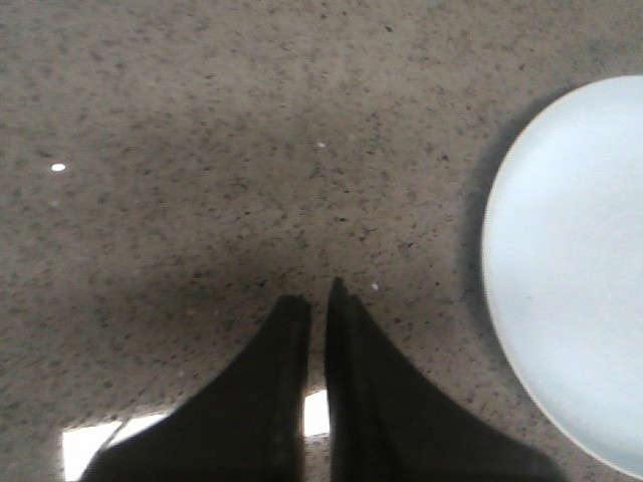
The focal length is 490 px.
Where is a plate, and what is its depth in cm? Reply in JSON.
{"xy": [564, 230], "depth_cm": 23.8}
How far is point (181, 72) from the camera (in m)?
0.225
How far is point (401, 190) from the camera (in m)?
0.232
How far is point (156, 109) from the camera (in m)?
0.220
